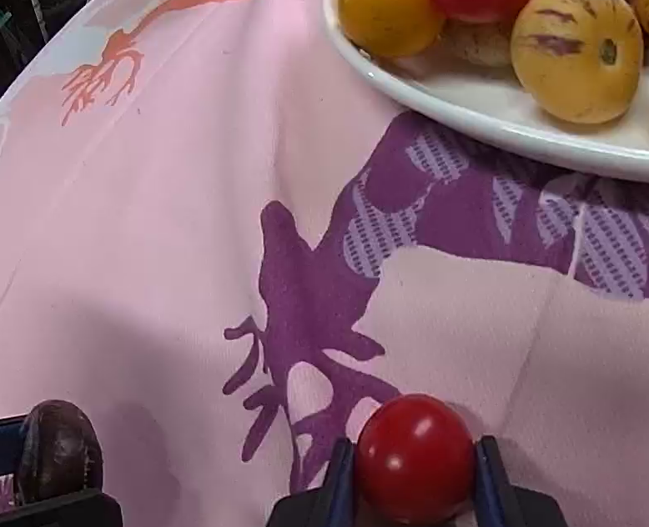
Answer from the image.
What's the distance between the small red tomato at (415, 457) and the point at (459, 479), in mm? Roughly is fine. Leave out the unit.
Answer:
12
What distance separates the small red tomato at (415, 457) from the camera, in mm? Roughly is fine. Leave out the unit.
Answer:
104
Who's closer to the camera, the point at (254, 268) or the point at (628, 211)?
Answer:
point at (628, 211)
What depth would a depth sensor at the camera report for the point at (466, 250), in mm? Roughly is fine. Leave out the unit.
Answer:
148
quick check: the point at (459, 479) or the point at (512, 221) closer to cam?
Answer:
point at (459, 479)
